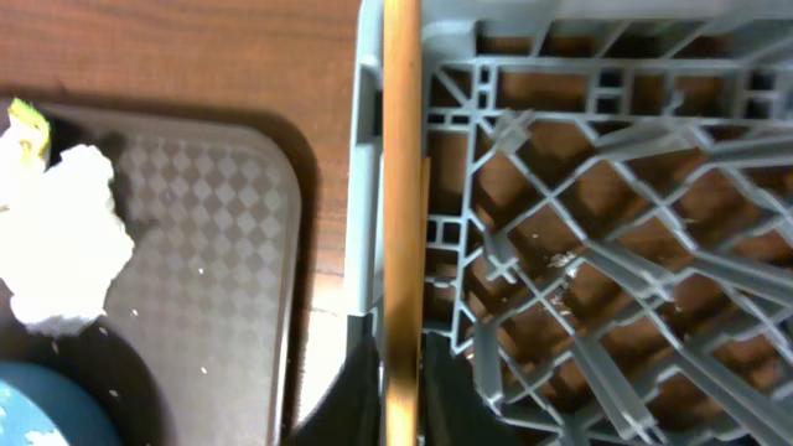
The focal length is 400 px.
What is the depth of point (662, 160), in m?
0.21
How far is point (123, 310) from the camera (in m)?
0.30
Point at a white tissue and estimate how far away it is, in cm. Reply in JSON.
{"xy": [67, 243], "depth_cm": 27.4}
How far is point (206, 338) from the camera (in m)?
0.28
